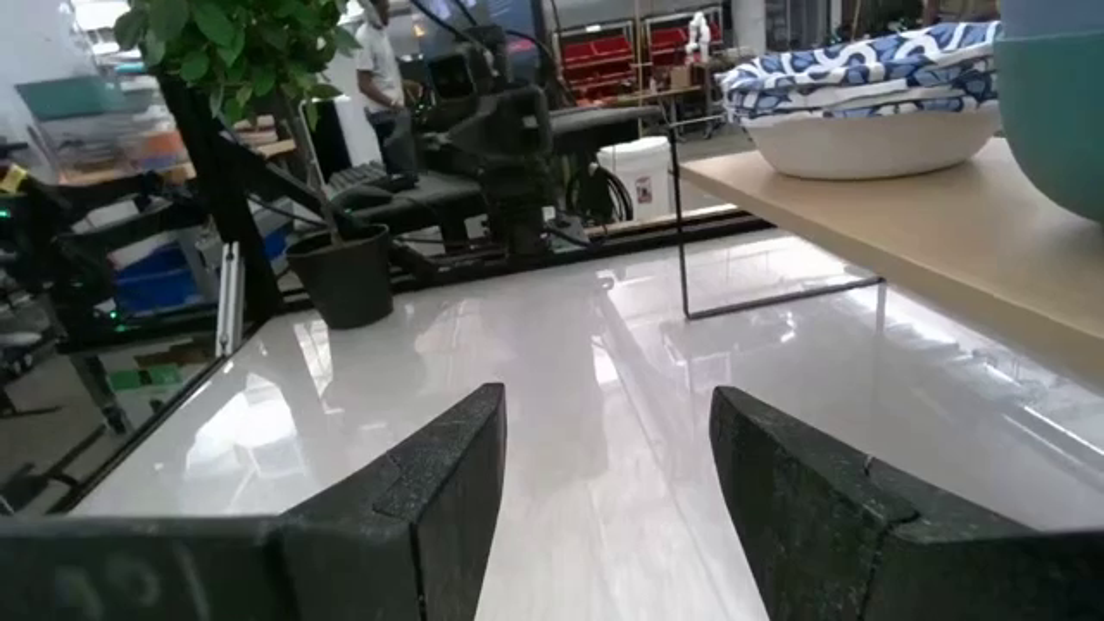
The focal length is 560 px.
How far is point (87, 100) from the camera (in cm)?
161.4
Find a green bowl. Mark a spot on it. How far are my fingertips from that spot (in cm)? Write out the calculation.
Where the fingertips would meet: pixel (606, 407), depth ≈ 10.9 cm
Green bowl: pixel (1047, 66), depth ≈ 18.6 cm
Forward = object depth - fingertip depth = 18.6 - 10.9 = 7.7 cm
Right of the fingertips ≈ 15.6 cm
Down from the fingertips ≈ -10.1 cm
Total distance = √(forward² + right² + down²) = √(7.7² + 15.6² + (-10.1)²) = 20.1 cm
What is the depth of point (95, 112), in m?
1.625
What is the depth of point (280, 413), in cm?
48.8
